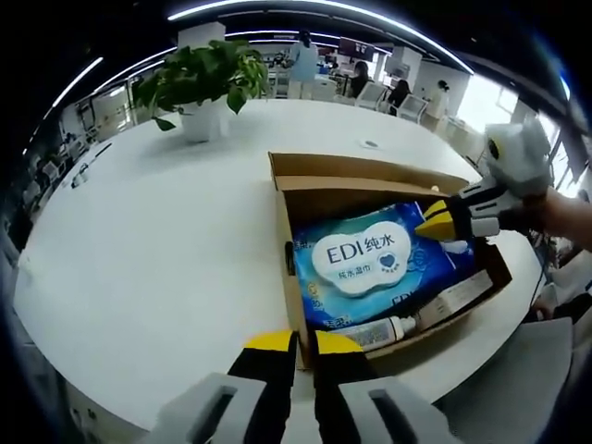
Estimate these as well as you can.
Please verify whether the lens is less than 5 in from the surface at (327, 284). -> no
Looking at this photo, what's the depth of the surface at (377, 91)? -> 69.8 in
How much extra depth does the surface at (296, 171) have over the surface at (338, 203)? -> 4.4 in
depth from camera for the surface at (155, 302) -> 7.0 in
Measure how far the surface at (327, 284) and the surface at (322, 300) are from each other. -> 0.7 in
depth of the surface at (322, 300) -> 7.1 in
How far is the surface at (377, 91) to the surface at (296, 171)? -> 96.6 in
